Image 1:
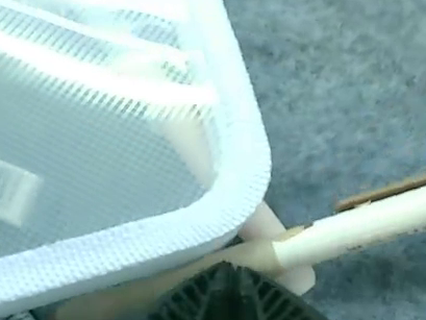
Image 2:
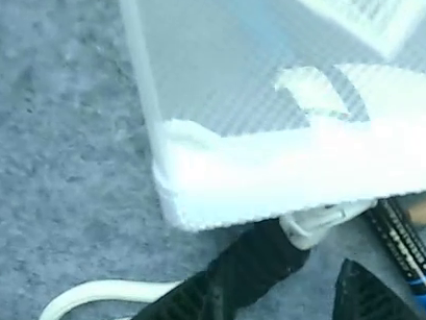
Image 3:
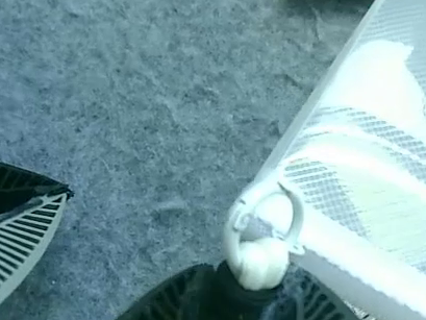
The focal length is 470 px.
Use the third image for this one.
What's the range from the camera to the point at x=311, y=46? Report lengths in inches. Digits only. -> 8.4
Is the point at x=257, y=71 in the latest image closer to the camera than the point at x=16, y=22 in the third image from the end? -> no
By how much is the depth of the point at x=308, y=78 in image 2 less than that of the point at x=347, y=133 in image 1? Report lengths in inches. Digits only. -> 0.8
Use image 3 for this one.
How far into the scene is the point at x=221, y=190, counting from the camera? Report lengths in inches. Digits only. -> 7.9
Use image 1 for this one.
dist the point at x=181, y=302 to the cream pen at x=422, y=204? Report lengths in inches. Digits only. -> 2.6
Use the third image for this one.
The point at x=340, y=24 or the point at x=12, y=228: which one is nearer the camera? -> point at x=12, y=228
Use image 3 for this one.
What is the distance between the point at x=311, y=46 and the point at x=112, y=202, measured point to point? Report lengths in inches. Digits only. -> 4.4
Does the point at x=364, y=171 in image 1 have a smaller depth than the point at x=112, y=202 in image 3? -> yes
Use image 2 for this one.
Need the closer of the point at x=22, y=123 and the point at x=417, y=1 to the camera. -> point at x=417, y=1
